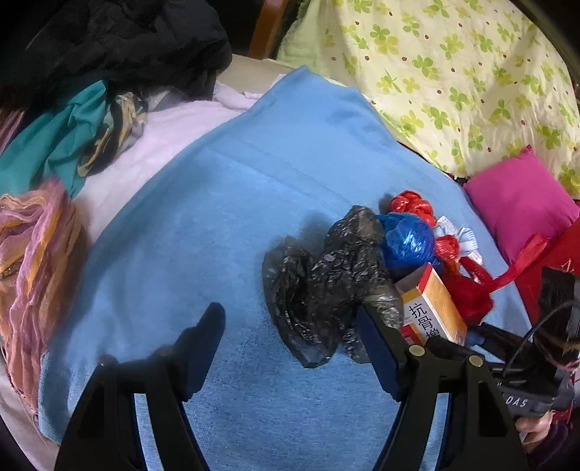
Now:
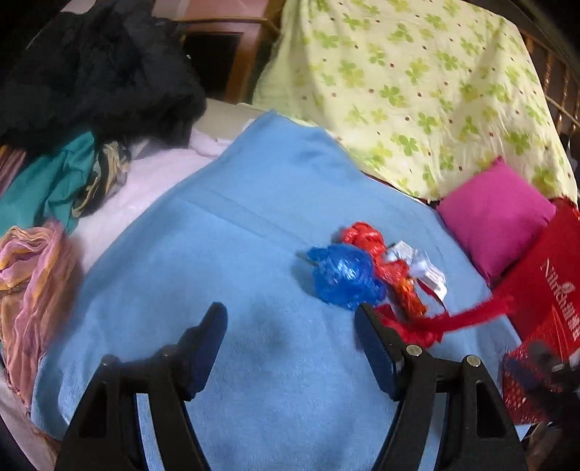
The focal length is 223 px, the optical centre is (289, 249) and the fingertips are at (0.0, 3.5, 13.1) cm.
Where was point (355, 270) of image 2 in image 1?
[421, 243]
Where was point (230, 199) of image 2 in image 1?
[268, 153]
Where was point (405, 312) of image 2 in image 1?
[454, 293]
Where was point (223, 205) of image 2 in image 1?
[262, 159]
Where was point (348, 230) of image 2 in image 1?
[398, 198]
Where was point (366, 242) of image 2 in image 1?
[419, 213]
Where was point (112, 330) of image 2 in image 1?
[129, 313]
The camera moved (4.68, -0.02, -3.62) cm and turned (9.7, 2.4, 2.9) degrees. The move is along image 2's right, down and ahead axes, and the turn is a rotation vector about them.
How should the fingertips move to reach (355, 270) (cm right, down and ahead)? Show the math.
In image 1: (421, 243)
Lens distortion: too large to triangulate
Depth ≈ 21.6 cm
Right of the camera ≈ 6.6 cm
Down from the camera ≈ 2.1 cm
From the fingertips = (right, down, depth) - fingertips = (6.6, 2.1, 21.6) - (0.0, 3.5, 13.1) = (6.6, -1.4, 8.5) cm
Would closing now pinch that exact spot? no
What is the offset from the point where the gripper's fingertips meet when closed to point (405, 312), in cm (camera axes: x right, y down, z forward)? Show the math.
In image 1: (454, 293)
Lens distortion: too large to triangulate
Depth ≈ 25.2 cm
Right of the camera ≈ 15.1 cm
Down from the camera ≈ 8.2 cm
From the fingertips = (right, down, depth) - fingertips = (15.1, 8.2, 25.2) - (0.0, 3.5, 13.1) = (15.1, 4.7, 12.1) cm
Would closing now pinch that exact spot? no
